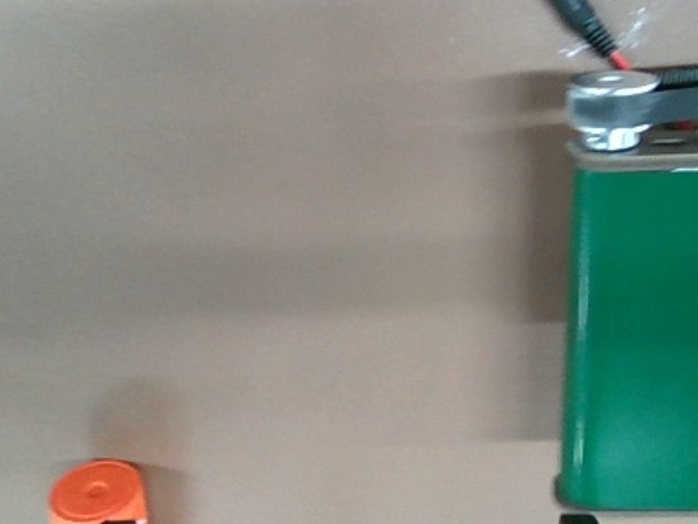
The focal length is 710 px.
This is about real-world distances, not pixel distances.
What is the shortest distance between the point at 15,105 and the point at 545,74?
224mm

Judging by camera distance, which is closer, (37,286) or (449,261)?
(449,261)

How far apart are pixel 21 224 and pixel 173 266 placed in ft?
0.24

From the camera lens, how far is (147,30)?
29.2 centimetres

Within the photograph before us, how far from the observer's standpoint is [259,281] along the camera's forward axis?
339 millimetres

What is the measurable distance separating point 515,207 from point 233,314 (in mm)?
144

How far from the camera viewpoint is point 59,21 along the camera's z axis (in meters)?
0.29

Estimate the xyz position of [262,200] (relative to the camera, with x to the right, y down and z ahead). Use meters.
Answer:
(-0.038, -0.027, 0.320)

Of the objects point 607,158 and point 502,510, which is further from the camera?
point 502,510

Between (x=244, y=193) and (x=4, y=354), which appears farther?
(x=4, y=354)

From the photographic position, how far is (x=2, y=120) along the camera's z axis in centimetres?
31.8

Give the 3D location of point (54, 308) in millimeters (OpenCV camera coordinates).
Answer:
(-145, 23, 360)

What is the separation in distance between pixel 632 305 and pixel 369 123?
0.423 ft

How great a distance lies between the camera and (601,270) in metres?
0.24

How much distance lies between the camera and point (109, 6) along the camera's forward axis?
29.0cm

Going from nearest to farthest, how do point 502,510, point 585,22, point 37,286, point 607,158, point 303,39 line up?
point 607,158 < point 585,22 < point 303,39 < point 37,286 < point 502,510

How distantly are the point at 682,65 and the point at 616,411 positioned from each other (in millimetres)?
138

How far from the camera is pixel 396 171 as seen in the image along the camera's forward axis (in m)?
0.31

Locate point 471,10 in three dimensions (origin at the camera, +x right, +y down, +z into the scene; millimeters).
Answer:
(48, -98, 273)

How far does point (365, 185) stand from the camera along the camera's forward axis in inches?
12.25

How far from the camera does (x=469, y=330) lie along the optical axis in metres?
0.34

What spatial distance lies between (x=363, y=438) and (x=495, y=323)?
9.8cm

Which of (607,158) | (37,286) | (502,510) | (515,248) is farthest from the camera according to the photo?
(502,510)
